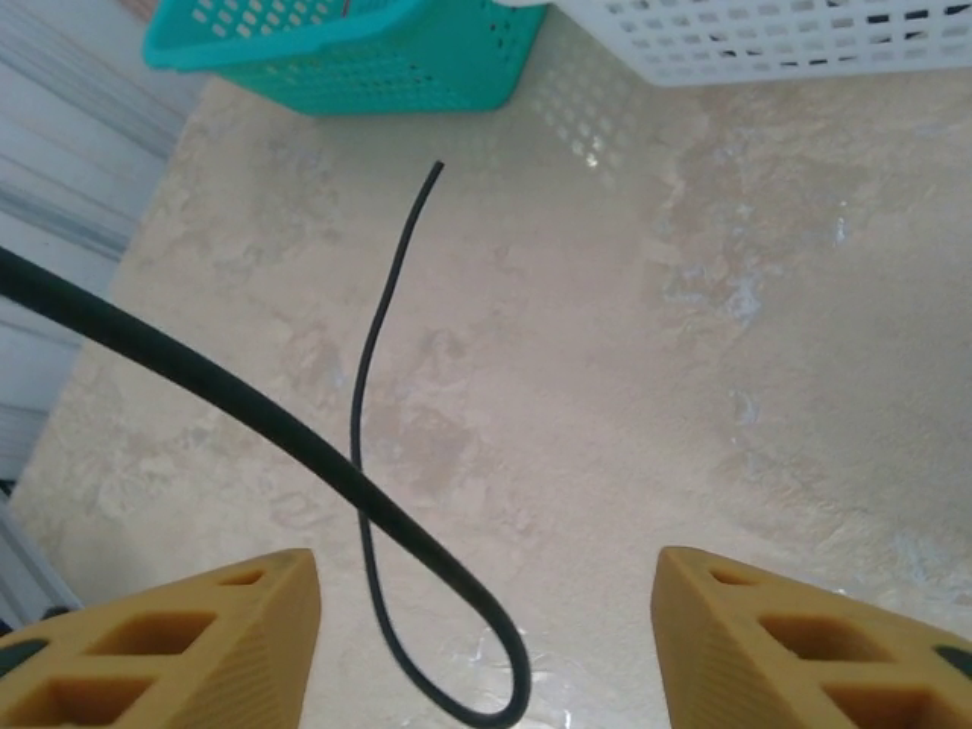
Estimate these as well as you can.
Drag the white basket at (x=676, y=41) horizontally toward the nearest side edge of the frame. Which of its sides is at the front, right or left?
[A] left
[B] right
B
If I pad the canvas so the white basket at (x=676, y=41) ends up centred, which side needs no padding, right or left?
[A] left
[B] right
A
